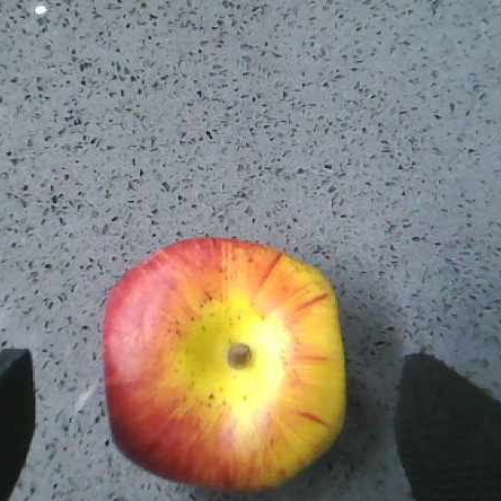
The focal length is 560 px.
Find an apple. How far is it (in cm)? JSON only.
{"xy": [223, 354], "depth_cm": 13.8}
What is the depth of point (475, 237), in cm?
21.3
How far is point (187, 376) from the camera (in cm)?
13.5
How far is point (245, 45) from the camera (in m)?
0.22
